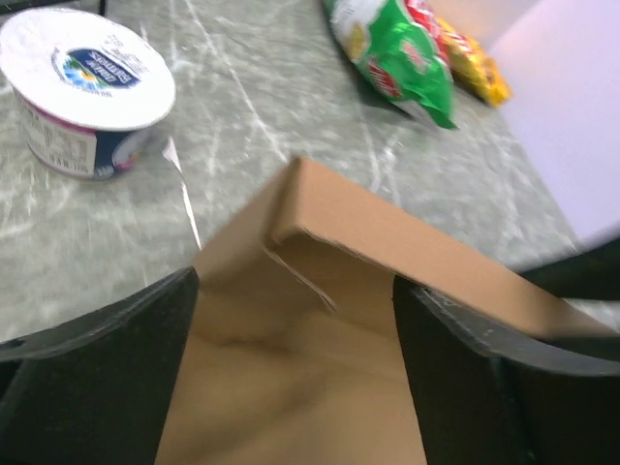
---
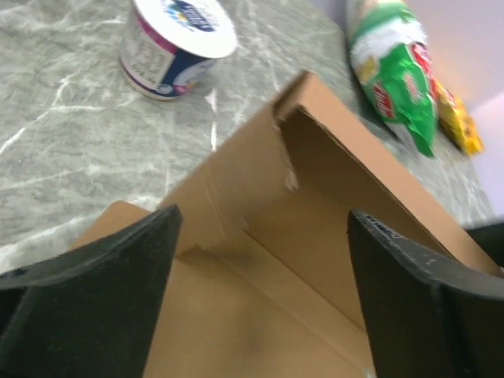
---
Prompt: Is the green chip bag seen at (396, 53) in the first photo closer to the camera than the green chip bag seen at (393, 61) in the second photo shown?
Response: yes

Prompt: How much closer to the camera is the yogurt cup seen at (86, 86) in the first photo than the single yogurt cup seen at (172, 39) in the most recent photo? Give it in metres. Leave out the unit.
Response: 0.03

